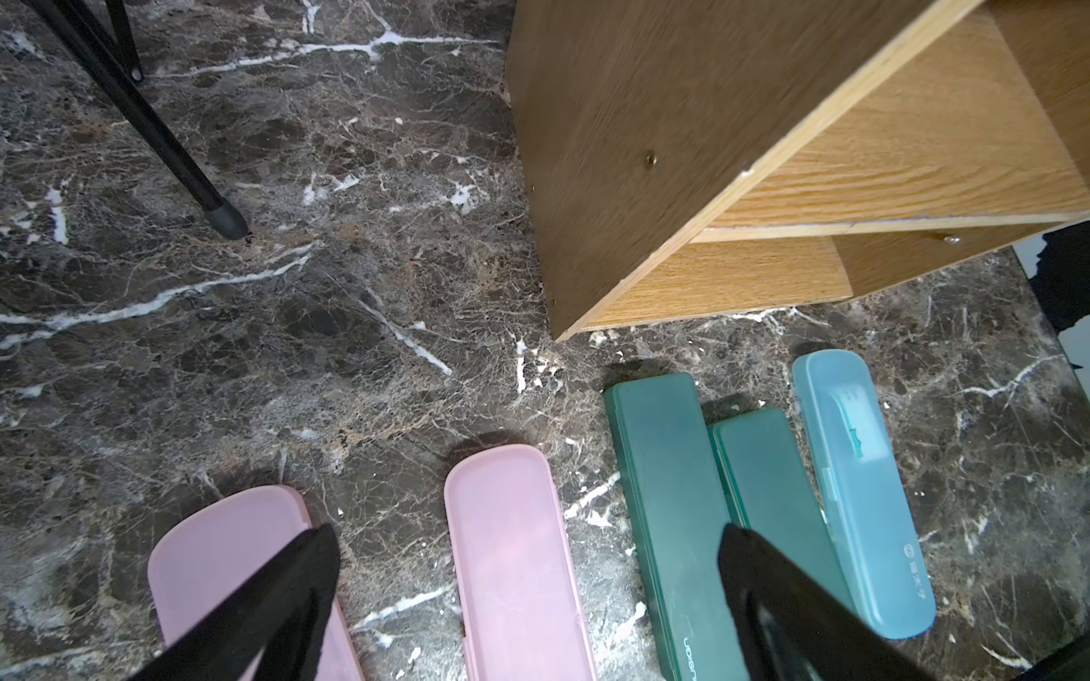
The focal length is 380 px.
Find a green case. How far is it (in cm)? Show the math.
Location: (667, 466)
Edges: (635, 542), (727, 523)
Size in pixels = sqrt((727 - 635)**2 + (542 - 523)**2) = 94 px
Actual size ~ 6.8 cm
Distance = focal length * actual size / size in pixels = 380 * 6.8 / 94 = 27.5 cm
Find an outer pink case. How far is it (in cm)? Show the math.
Location: (528, 642)
Edges: (457, 582), (570, 559)
Size in pixels = sqrt((570 - 457)**2 + (582 - 559)**2) = 115 px
Actual size ~ 7.3 cm
Distance = focal length * actual size / size in pixels = 380 * 7.3 / 115 = 24.1 cm
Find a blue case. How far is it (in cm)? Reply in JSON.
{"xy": [872, 528], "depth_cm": 31.2}
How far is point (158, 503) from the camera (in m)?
0.23
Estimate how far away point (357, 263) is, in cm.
29.1
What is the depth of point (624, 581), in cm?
27.5
